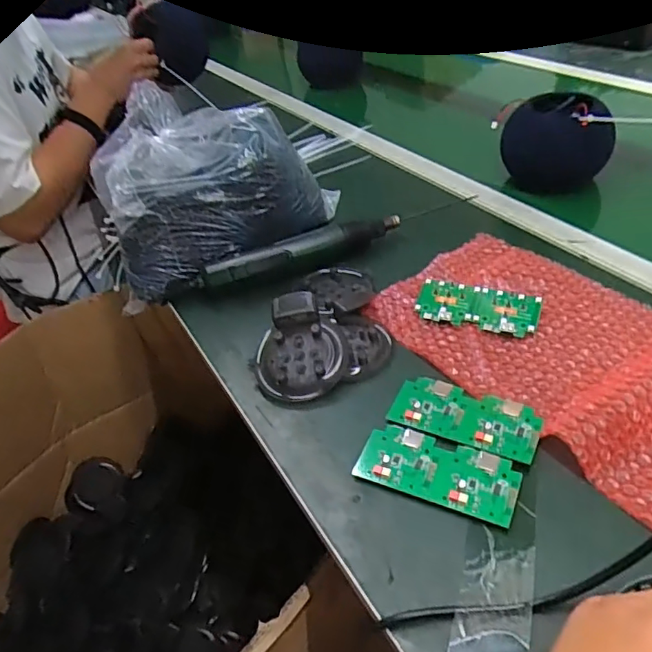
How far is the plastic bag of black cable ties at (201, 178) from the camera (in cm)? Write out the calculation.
Endpoints: (130, 292), (339, 191)
True size ≈ 27.7 cm
Size in pixels = √((339 - 130)² + (292 - 191)²) = 232 px
Focal length ≈ 540 px
Distance = focal length · true size / size in pixels = 540 · 27.7 / 232 = 64.5 cm
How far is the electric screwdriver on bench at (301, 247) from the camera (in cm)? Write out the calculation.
Endpoints: (202, 286), (400, 218)
True size ≈ 24.1 cm
Size in pixels = √((400 - 202)² + (286 - 218)²) = 209 px
Distance = focal length · true size / size in pixels = 540 · 24.1 / 209 = 62.3 cm
